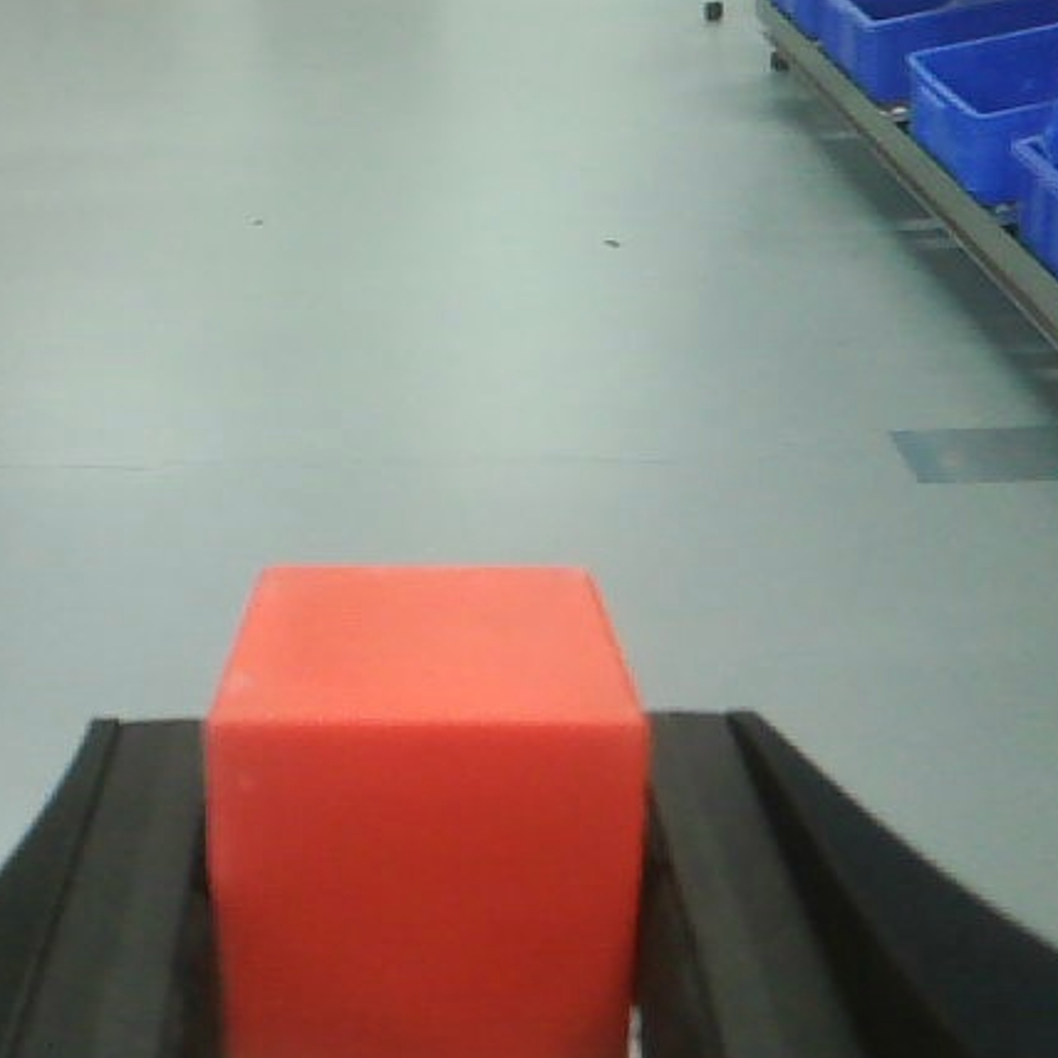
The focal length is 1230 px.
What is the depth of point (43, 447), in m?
1.878
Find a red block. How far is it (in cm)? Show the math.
Pixel: (429, 732)
Edges: (209, 825), (642, 825)
Apparent size = 642 − 209 = 433 px
True size ≈ 3.5 cm
Depth = focal length × true size / apparent size = 1230 × 3.5 / 433 = 9.9 cm
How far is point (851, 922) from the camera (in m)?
0.086
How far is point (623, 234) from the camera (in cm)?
241.5
